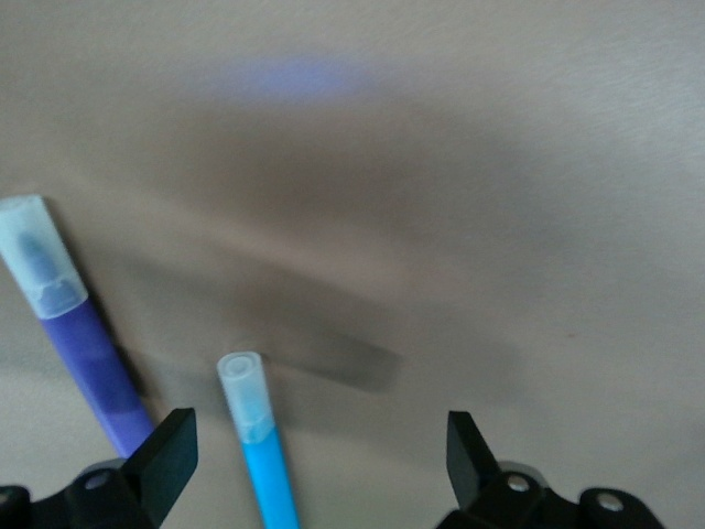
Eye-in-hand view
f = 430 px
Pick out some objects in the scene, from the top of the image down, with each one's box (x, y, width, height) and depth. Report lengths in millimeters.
1. blue marker: [0, 195, 153, 262]; 127 mm
2. blue marker: [217, 352, 82, 177]; 158 mm

